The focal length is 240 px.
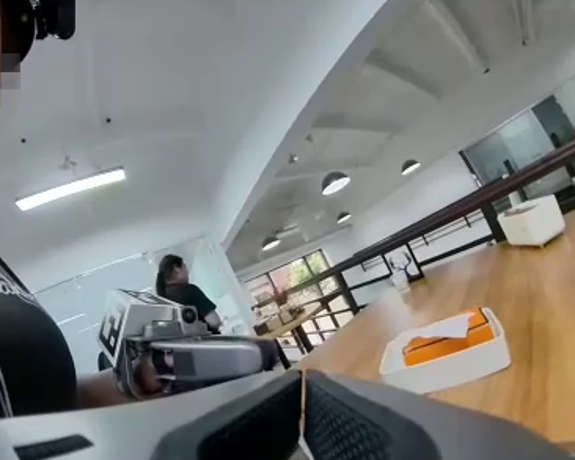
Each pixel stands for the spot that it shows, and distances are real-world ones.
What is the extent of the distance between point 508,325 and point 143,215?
13.941 ft

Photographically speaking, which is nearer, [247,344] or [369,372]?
[247,344]

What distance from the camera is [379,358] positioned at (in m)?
0.522

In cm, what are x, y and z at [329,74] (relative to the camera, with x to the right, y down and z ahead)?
(28.0, -110.9, 153.0)

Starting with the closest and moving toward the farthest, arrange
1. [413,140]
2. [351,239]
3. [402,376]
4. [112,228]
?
[402,376] → [112,228] → [413,140] → [351,239]

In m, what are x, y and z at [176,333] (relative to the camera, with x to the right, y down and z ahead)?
(-0.114, 0.103, 0.215)

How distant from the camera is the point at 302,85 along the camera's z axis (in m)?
1.758

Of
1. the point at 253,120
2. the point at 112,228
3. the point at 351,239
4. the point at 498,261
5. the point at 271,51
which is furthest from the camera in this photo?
the point at 351,239

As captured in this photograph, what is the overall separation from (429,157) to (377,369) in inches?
286.51

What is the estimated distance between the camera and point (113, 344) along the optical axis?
0.606 ft

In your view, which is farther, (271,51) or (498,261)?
(271,51)

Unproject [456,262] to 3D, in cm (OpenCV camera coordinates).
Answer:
(78.4, 14.0, 94.3)

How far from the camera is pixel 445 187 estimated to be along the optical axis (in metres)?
5.785

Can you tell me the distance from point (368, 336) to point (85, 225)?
4.149 meters

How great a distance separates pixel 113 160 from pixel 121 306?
3.697m

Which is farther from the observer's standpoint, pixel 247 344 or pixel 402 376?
pixel 402 376

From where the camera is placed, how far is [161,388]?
0.179 m

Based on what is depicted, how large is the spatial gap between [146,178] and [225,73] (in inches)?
78.94

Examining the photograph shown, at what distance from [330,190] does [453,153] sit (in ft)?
14.966

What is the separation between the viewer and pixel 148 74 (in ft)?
7.677

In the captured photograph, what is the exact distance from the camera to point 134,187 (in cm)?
348.1

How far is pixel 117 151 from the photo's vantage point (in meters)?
2.822

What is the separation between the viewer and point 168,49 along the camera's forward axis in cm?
219.2
